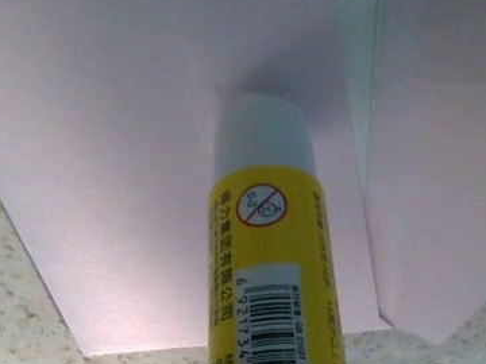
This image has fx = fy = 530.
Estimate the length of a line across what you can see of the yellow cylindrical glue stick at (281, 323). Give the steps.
True span ≈ 2.3 cm
Edge pixels: (211, 326), (340, 322)
Span in the image = √((340 − 211)² + (326 − 322)²) = 129 px
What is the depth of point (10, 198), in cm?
14.4
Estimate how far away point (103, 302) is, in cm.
17.2
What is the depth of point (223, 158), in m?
0.113
